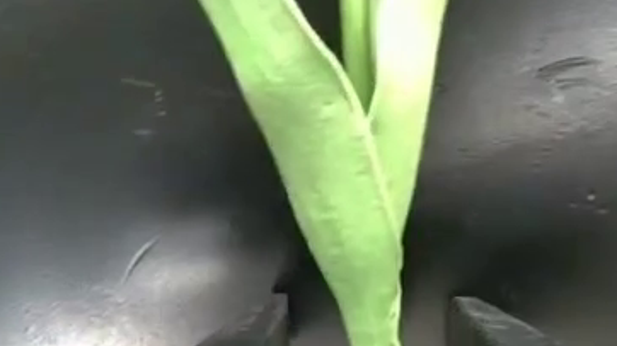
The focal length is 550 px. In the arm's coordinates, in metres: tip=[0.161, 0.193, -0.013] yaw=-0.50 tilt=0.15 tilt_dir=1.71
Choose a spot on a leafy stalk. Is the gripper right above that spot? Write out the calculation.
Leafy stalk: pixel (367, 207)
Going straight down, the gripper lands at: (380, 322)
Error right in the picture ≈ -0.002 m
Error up in the picture ≈ 0.026 m
Picture right, in the arm's axes = (cos(yaw), sin(yaw)) = (cos(-0.50), sin(-0.50)) = (0.878, -0.479)
Picture up, in the arm's axes = (-sin(yaw), cos(yaw)) = (0.479, 0.878)
Move = error right · picture right + error up · picture up = -0.002 · (0.878, -0.479) + 0.026 · (0.479, 0.878) = (0.011, 0.024) m
Goal = tip + move = (0.161, 0.193) + (0.011, 0.024) = (0.172, 0.217) m
Distance to move = √(0.011² + 0.024²) = 0.026 m
Lined up (within 0.02 m)? 0.026 ≥ 0.02, so no
